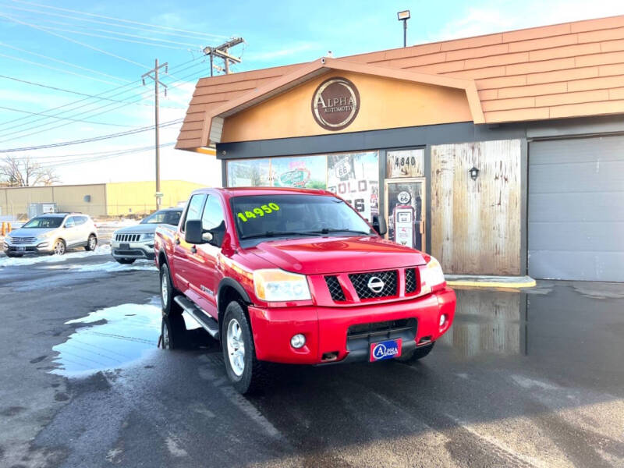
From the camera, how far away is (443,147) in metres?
10.6

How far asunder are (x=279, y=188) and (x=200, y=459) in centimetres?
326

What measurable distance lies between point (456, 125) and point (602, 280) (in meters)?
4.58

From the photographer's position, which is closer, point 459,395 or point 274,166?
point 459,395

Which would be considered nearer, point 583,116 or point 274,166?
point 583,116

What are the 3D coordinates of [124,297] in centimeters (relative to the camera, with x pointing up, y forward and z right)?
(-119, 863, -350)

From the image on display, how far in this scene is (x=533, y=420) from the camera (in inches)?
136

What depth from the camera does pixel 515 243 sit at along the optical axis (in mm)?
10125

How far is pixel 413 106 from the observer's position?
35.4 feet

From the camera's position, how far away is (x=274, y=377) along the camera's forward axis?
424 centimetres

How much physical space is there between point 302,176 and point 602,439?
383 inches

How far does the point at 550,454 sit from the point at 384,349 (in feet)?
4.18

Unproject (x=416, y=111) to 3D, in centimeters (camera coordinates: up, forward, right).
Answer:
(284, 1077, 244)

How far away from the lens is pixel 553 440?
3.16 metres

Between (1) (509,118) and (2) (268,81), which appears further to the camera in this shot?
(2) (268,81)

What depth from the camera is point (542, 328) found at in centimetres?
614

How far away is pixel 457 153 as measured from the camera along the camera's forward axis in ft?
34.4

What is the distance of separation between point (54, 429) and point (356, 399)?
2331 mm

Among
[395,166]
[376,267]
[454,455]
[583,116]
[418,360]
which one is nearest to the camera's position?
[454,455]

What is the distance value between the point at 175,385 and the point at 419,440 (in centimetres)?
228

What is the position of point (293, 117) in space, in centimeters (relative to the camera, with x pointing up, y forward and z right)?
(302, 1198, -48)

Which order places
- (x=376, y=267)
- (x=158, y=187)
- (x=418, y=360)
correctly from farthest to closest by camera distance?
(x=158, y=187) → (x=418, y=360) → (x=376, y=267)

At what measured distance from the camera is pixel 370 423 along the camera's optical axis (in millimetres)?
3443
